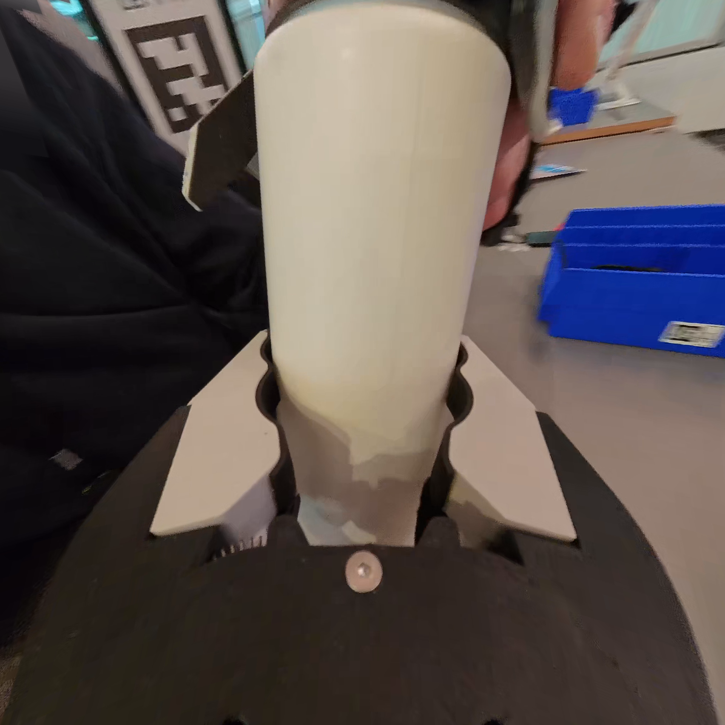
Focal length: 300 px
Q1. Hey, which is nearer the camera, the spot at pixel (217,183) or the blue bin near (628,289)?
A1. spot at pixel (217,183)

Q2. Any idea how far the spot at pixel (666,400) is from the white tumbler near (372,196)? In centimetres, please.
A2. 40.0

Q3. From this vantage point, how far off is the spot at pixel (661,45)? In centimetres, please.
A3. 315.4

Q4. How far from the camera would you say the spot at pixel (519,3) is? In centimetres, please.
A4. 7.2

Q5. How far is the grey table near (588,432) from me, looking through this camera? In centimetres, please.
A5. 30.2

